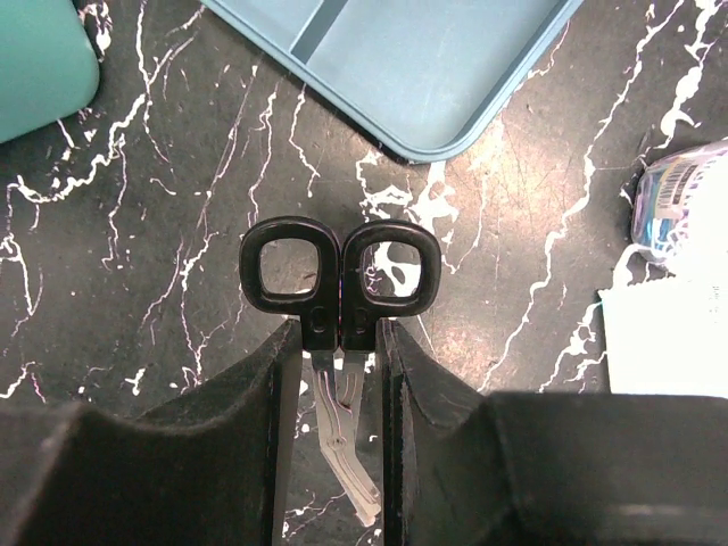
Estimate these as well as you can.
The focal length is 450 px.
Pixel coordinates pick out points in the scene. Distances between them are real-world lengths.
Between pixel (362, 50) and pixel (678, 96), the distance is 13.8 cm.
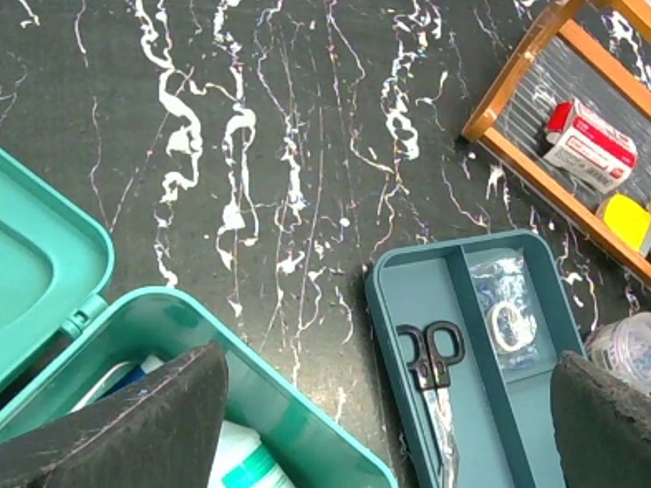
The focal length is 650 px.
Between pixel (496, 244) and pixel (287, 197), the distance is 15.9 cm.
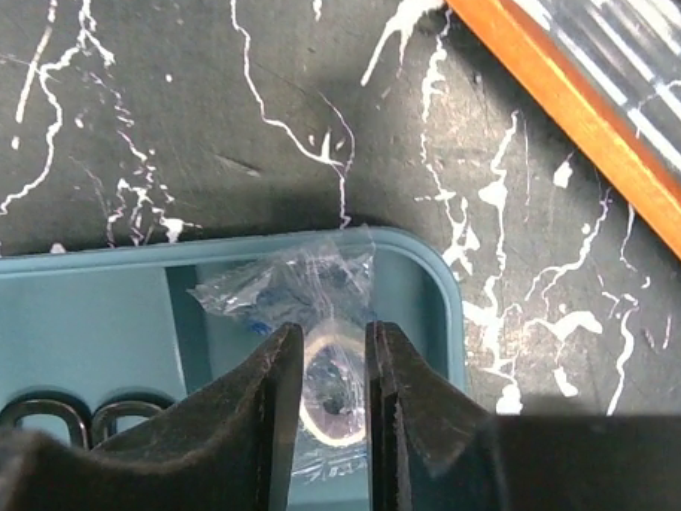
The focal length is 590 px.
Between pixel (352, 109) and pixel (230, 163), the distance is 3.9 cm.
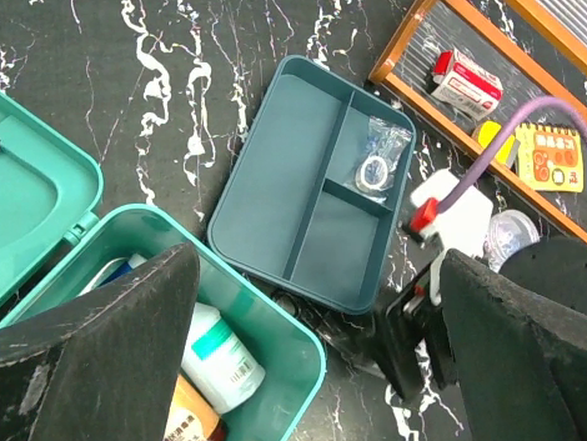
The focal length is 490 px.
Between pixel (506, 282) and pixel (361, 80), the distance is 44.0 cm.
